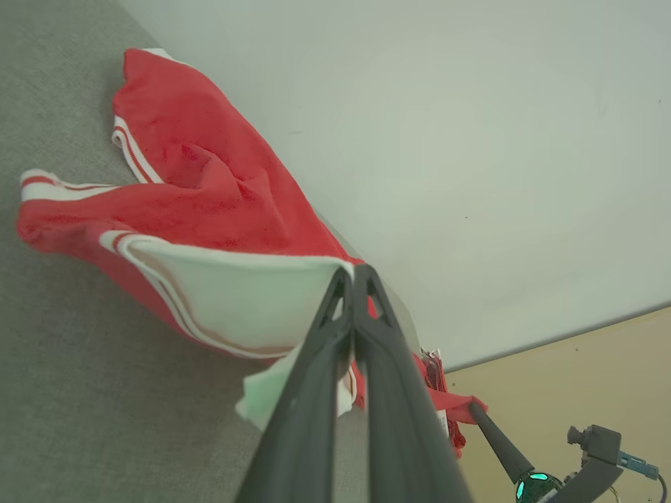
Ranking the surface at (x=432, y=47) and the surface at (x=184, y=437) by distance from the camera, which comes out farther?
the surface at (x=432, y=47)
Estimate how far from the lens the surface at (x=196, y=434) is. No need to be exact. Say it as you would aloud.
twenty-one centimetres
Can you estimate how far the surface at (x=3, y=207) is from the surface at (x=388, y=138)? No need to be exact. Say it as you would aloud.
fifty-seven centimetres
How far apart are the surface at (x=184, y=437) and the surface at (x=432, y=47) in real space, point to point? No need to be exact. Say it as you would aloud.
fifty-nine centimetres
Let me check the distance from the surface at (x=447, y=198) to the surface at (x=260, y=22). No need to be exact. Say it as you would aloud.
forty-eight centimetres
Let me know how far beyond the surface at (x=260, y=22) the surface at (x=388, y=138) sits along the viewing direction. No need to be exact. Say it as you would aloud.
fifteen centimetres
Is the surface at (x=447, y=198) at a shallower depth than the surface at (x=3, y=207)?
no
